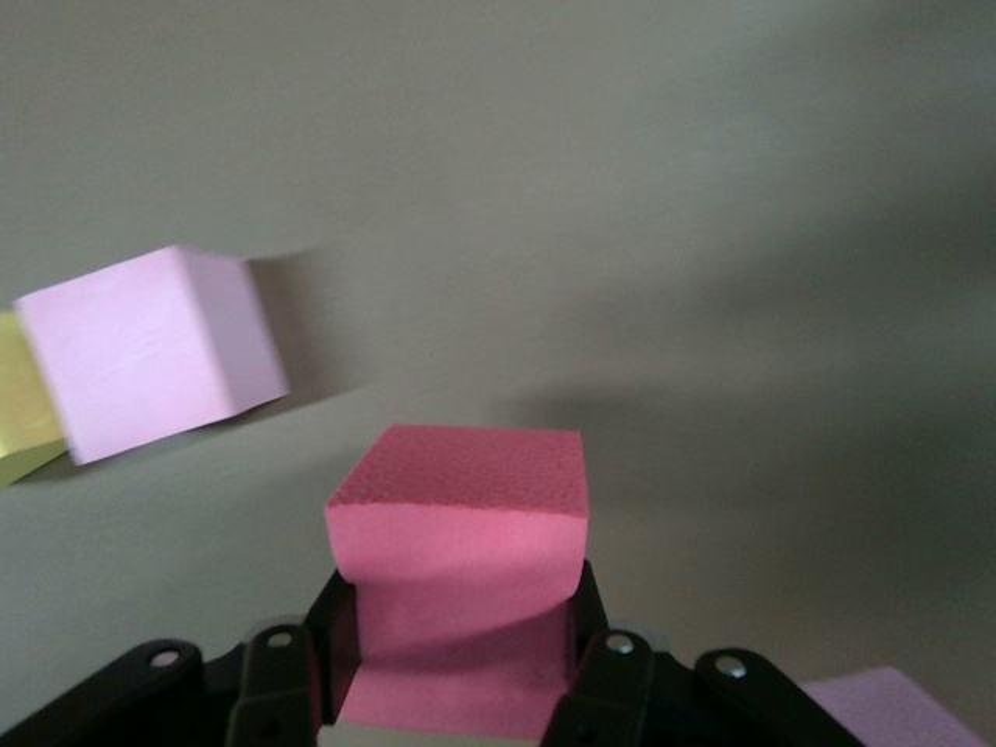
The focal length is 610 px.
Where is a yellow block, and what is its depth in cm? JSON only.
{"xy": [33, 439], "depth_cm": 22.6}
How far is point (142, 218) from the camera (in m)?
0.265
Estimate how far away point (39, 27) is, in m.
0.257
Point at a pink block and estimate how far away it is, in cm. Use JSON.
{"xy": [153, 346], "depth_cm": 21.3}
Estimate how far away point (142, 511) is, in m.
0.277
